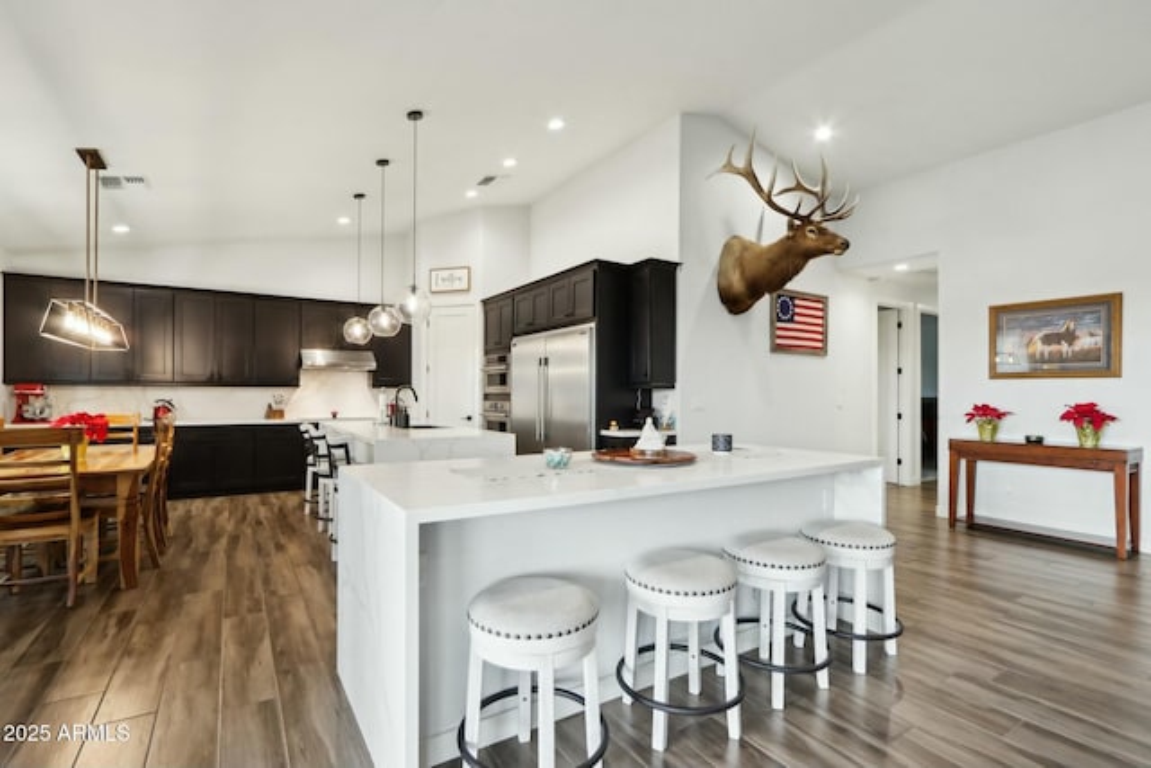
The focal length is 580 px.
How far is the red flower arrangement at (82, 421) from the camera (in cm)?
409.8
